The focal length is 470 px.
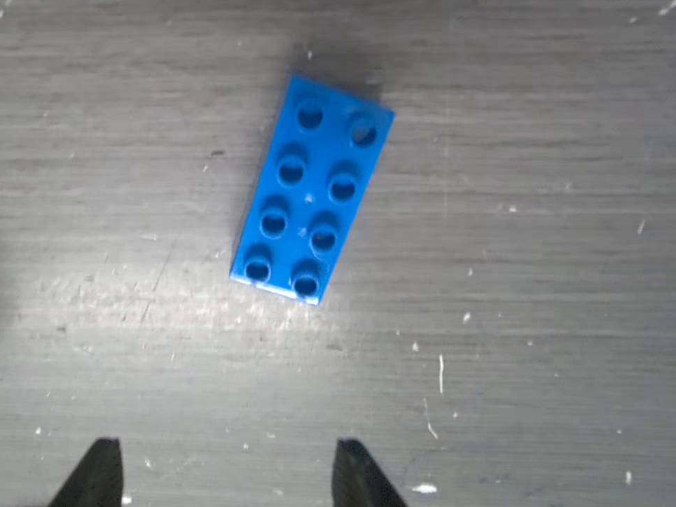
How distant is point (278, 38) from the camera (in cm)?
13.9

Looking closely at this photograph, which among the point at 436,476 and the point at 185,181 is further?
the point at 436,476

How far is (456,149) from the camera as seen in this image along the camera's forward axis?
16.1 centimetres

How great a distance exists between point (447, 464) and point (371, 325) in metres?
0.07

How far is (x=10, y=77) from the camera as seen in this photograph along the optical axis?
0.13 m

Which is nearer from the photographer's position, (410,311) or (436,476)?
(410,311)

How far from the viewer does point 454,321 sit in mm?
190

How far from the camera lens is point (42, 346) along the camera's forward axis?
176 millimetres

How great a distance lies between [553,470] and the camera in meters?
0.23

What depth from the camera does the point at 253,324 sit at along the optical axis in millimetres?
181

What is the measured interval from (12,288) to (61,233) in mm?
32

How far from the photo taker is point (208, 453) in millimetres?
206

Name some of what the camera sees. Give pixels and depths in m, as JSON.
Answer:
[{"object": "long blue brick", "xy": [312, 192], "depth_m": 0.141}]

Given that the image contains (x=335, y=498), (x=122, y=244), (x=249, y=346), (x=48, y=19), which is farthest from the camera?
(x=249, y=346)

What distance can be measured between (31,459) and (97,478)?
0.537 ft

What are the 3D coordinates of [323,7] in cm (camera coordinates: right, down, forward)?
(-0.5, -7.0, 13.7)

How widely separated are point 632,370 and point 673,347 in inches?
0.59

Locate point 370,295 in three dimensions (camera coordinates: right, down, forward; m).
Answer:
(0.010, 0.013, 0.181)
